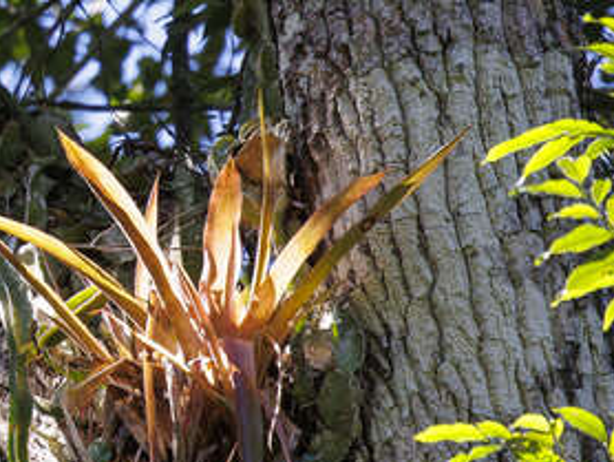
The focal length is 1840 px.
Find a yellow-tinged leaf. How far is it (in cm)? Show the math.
Location: (135, 237)
Opposite edges: (60, 131), (199, 348)
Apparent size = √((199 - 60)² + (348 - 131)²) = 258 px
True size ≈ 36.1 cm
Depth = focal length × true size / apparent size = 1840 × 36.1 / 258 = 257.5 cm
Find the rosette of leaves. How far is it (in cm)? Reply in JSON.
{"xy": [182, 363], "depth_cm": 250.0}
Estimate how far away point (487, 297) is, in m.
2.586
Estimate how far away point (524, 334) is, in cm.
258.1
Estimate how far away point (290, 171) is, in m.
2.774
